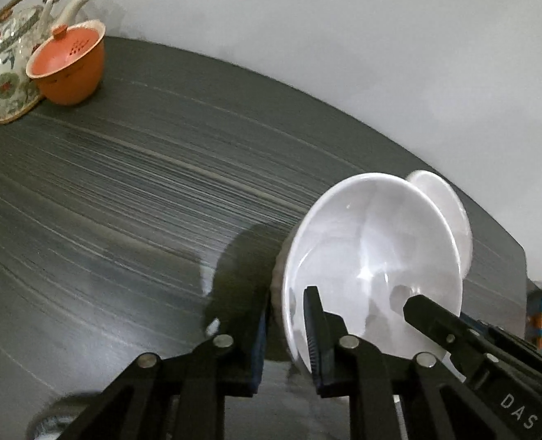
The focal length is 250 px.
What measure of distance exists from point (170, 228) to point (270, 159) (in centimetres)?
10.6

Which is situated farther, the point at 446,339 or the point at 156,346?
the point at 156,346

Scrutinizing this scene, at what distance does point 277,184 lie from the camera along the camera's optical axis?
0.720ft

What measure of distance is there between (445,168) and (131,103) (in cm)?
41.0

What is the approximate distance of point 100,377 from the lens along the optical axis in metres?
0.129

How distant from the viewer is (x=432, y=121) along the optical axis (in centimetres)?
24.9

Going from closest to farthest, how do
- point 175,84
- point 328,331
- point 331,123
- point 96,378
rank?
point 328,331 < point 96,378 < point 175,84 < point 331,123

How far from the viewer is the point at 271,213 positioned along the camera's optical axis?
0.210 meters

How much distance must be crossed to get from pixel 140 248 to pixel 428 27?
319mm

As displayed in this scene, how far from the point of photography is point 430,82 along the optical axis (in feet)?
0.673

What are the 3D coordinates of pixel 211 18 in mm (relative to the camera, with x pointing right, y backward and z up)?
(-69, -204, 218)

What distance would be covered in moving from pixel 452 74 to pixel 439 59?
0.078ft

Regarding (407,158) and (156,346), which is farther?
(407,158)

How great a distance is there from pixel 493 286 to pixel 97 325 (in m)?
0.517

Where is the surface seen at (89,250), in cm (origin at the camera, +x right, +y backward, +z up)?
(-14.0, -15.7, -2.2)

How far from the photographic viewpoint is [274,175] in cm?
22.1

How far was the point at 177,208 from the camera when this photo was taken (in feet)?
0.616

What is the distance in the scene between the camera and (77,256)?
0.152 metres

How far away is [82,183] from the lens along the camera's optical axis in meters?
0.168

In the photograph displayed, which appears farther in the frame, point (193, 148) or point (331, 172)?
point (331, 172)

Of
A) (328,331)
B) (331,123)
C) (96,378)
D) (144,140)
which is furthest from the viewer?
(331,123)

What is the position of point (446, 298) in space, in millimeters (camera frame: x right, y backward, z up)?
(106, -121, -48)

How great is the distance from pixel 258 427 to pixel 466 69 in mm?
389
